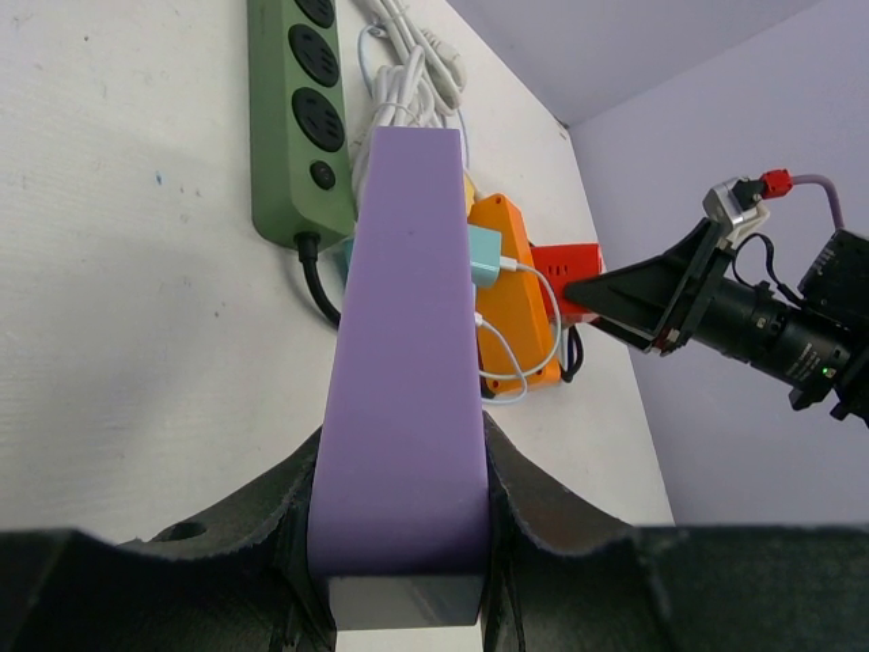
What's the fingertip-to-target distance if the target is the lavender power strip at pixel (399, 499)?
About 5.4 centimeters
